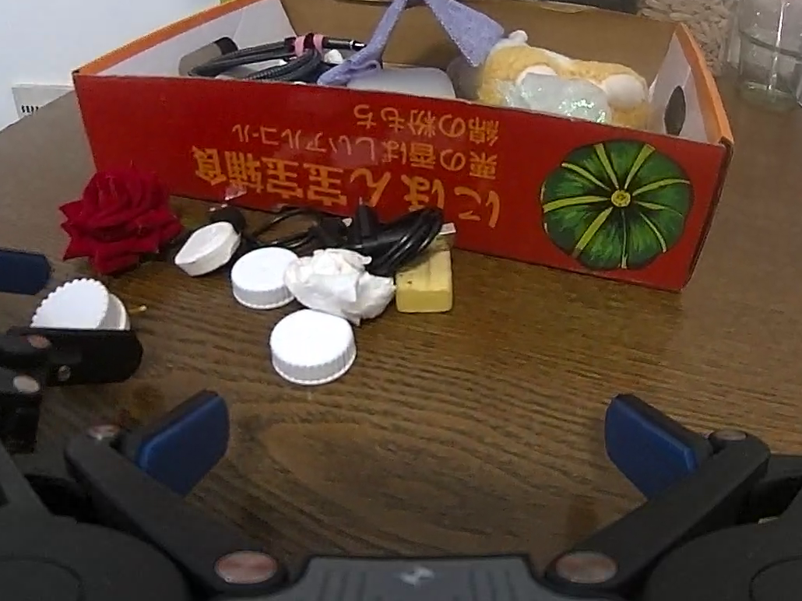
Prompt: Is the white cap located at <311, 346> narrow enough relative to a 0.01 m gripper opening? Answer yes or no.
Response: No.

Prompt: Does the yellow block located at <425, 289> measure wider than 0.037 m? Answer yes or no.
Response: No.

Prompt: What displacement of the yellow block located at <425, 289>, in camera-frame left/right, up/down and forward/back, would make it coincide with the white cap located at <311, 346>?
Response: 0.039 m left; 0.018 m down; 0.021 m back.

